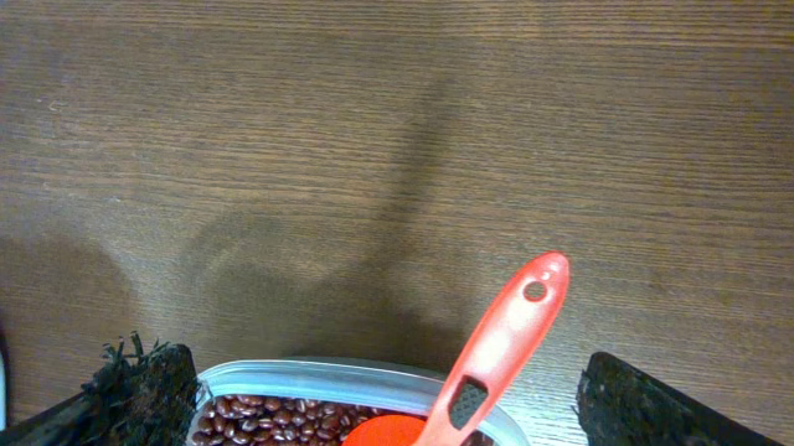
I need the approach-axis distance from the fingertips to the scoop at (504, 335). [cm]
3.3
Is the scoop at (504, 335) right of the gripper or left of it?
right
